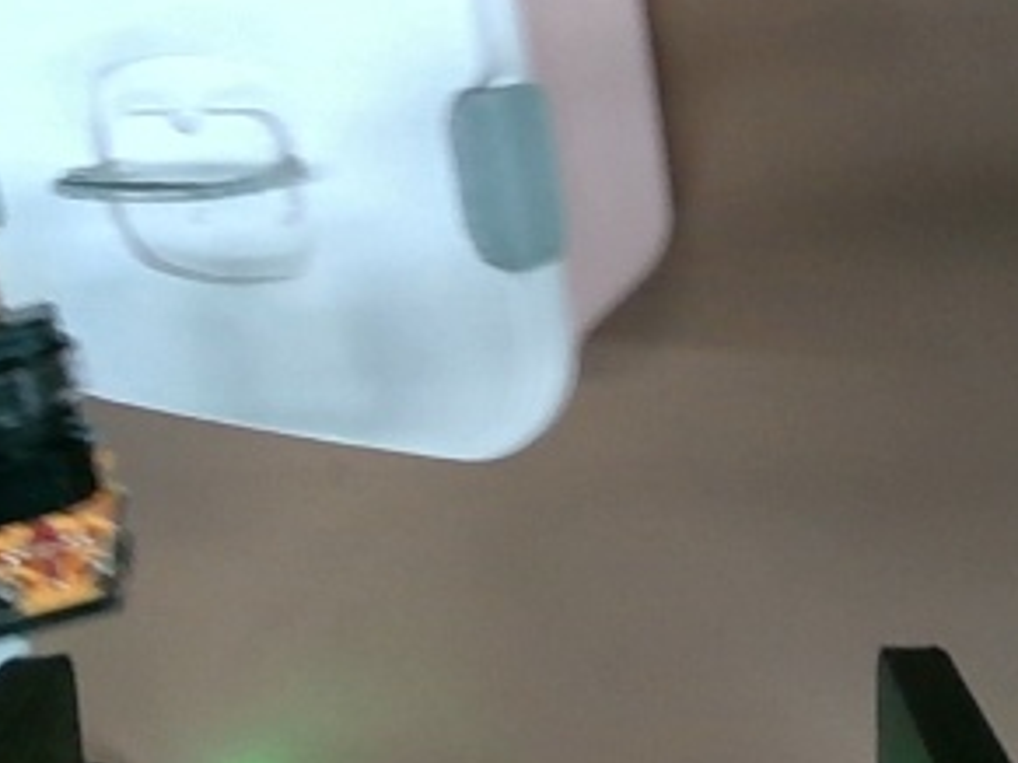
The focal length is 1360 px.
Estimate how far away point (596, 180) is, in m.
0.53
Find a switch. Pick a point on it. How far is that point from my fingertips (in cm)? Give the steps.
Where the fingertips would meet: at (478, 677), depth: about 16.4 cm
Switch: at (50, 533), depth: about 33.7 cm
Ahead = object depth - fingertip depth = 33.7 - 16.4 = 17.3 cm
Right of the fingertips: about -11.9 cm
Down from the fingertips: about 2.8 cm
Distance = sqrt(ahead^2 + right^2 + down^2) = sqrt(17.3^2 + (-11.9)^2 + 2.8^2) = 21.2 cm
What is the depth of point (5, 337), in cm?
33.4
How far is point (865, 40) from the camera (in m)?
0.55
